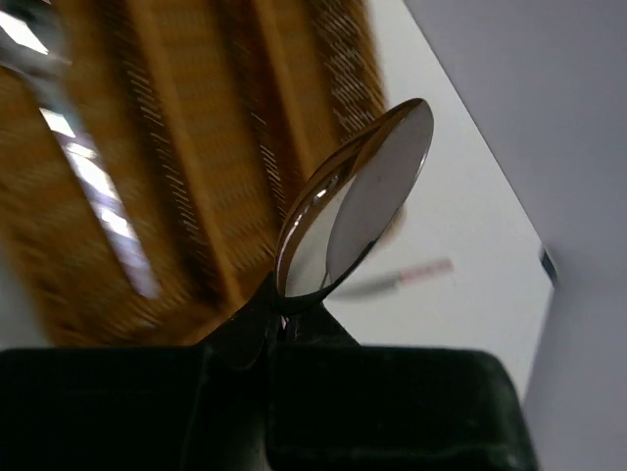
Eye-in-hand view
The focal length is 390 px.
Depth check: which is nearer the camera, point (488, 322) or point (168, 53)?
Point (168, 53).
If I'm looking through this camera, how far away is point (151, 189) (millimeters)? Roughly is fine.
Somewhere near 266mm.
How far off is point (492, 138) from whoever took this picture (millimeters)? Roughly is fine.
Depth: 587mm.
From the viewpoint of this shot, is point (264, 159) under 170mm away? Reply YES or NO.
NO
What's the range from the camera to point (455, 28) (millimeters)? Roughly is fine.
It's roughly 452mm from the lens.
